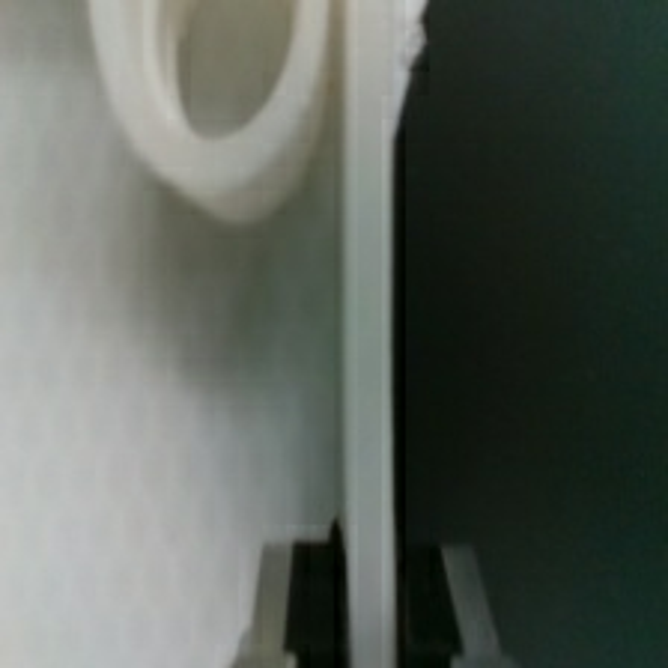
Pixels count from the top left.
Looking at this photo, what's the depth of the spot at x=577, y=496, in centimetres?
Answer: Roughly 11 cm.
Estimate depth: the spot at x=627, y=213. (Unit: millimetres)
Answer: Roughly 105 mm.
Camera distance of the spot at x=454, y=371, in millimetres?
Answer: Roughly 107 mm.
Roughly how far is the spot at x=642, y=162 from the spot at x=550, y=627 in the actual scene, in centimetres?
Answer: Roughly 6 cm.
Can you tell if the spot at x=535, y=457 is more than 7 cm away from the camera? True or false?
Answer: True.
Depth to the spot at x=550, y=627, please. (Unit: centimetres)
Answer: Roughly 11 cm.
